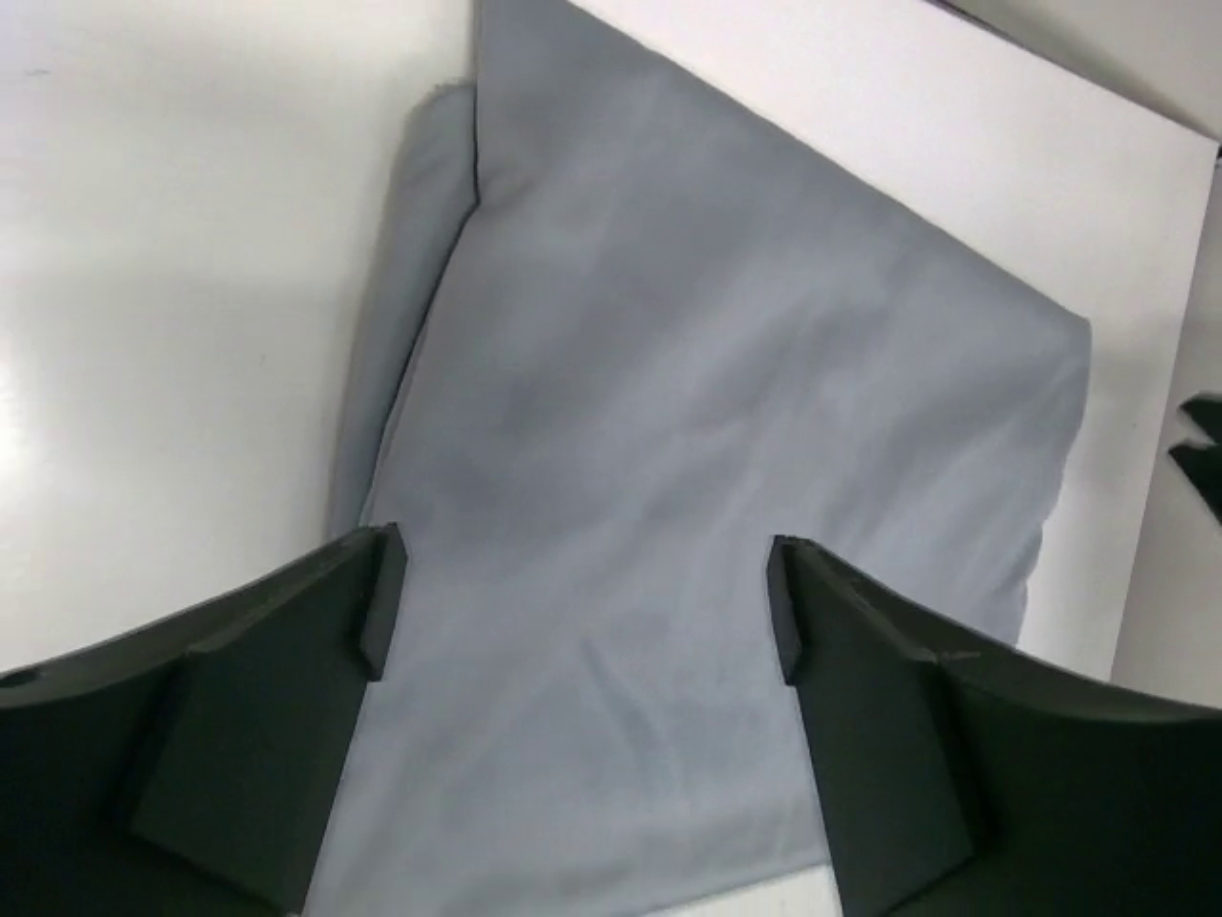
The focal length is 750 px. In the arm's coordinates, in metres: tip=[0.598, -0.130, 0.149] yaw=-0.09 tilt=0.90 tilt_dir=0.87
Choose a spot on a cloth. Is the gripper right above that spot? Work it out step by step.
Cloth: pixel (697, 348)
Where the gripper would land: (376, 460)
Gap right in the picture ≈ 0.137 m
Gap up in the picture ≈ 0.034 m
Picture right, in the arm's axes = (cos(yaw), sin(yaw)) = (cos(-0.09), sin(-0.09)) = (0.996, -0.090)
Picture up, in the arm's axes = (-sin(yaw), cos(yaw)) = (0.090, 0.996)
Move = gap right · picture right + gap up · picture up = 0.137 · (0.996, -0.090) + 0.034 · (0.090, 0.996) = (0.140, 0.022) m
New position = tip + move = (0.598, -0.130) + (0.140, 0.022) = (0.738, -0.108) m
Distance to move = √(0.140² + 0.022²) = 0.142 m
Lined up (within 0.02 m)? 0.142 ≥ 0.02, so no
